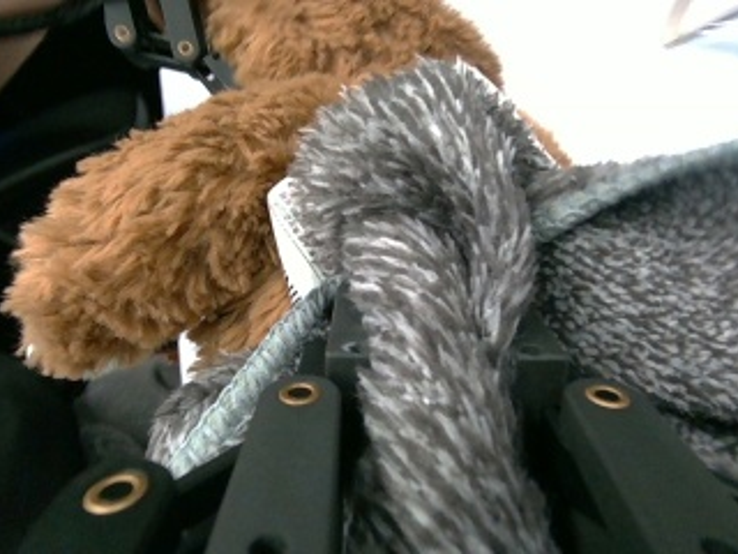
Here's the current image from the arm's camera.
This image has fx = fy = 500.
Which is closer to the camera if you compare the point at (x=310, y=442) and the point at (x=259, y=368)?
(A) the point at (x=259, y=368) (B) the point at (x=310, y=442)
Answer:
B
How far apart, point to point, are the point at (x=547, y=204) and the point at (x=199, y=190)?
(A) 3.9 inches (B) 7.0 inches (C) 2.2 inches (D) 1.2 inches
Answer:
A
Need the farther of the point at (x=199, y=190) and the point at (x=547, y=204) from the camera.
(A) the point at (x=547, y=204) (B) the point at (x=199, y=190)
Answer:
B
Compute the depth of the point at (x=3, y=358) in camera coordinates.
(A) 6.5 inches (B) 12.4 inches
Answer:
B
Can you measure the point at (x=259, y=368) to the point at (x=383, y=93)?
(A) 0.9 inches (B) 1.5 inches (C) 2.3 inches
Answer:
C
Checking: how far is the point at (x=354, y=400) from my camera right now?
(A) 6.0 inches (B) 23.1 inches (C) 11.8 inches (D) 3.0 inches
Answer:
D
Measure the point at (x=310, y=442) to the point at (x=354, y=400), straight line.
Answer:
0.7 inches
How far off is the point at (x=383, y=93) from whoever took this picture?
(A) 3.8 inches (B) 2.4 inches (C) 1.5 inches
Answer:
A
